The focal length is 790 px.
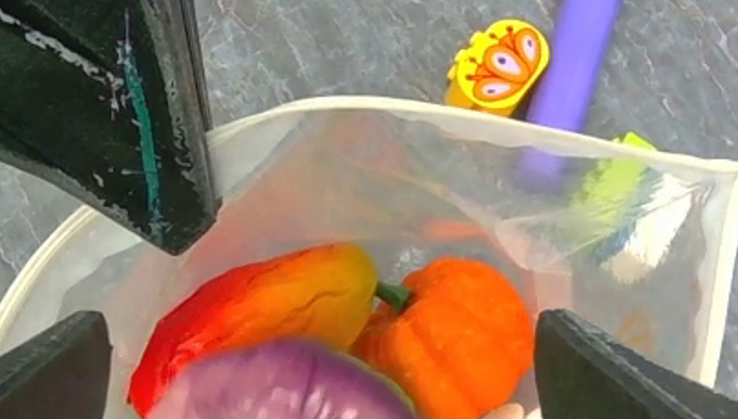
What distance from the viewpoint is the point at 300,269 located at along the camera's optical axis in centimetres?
30.4

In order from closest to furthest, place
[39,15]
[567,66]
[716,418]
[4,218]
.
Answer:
[716,418], [39,15], [4,218], [567,66]

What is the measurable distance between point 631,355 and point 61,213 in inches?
13.75

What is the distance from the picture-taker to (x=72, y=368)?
123 millimetres

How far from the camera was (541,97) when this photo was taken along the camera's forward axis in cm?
44.9

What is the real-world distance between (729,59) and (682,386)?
0.464m

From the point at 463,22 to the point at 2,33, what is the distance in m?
0.394

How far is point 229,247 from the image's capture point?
1.043 feet

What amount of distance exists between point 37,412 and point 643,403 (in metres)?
0.082

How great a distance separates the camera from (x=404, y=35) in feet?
1.577

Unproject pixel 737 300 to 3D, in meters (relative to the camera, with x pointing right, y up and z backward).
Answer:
(0.204, -0.051, -0.447)

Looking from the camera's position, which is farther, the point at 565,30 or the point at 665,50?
the point at 665,50

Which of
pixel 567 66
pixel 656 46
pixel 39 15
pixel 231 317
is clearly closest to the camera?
pixel 39 15

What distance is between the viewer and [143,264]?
17.1 cm

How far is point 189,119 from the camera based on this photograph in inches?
5.34

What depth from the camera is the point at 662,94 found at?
0.494 metres

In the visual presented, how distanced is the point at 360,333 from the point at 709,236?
188 millimetres

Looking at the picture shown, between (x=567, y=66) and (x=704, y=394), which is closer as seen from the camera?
(x=704, y=394)

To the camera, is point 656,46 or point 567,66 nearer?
point 567,66

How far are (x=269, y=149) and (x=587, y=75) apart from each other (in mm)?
339

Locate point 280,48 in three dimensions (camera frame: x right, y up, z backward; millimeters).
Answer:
(-52, 94, -463)

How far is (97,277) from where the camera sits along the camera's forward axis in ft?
0.535

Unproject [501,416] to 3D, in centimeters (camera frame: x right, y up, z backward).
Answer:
(5.3, -8.3, -31.8)
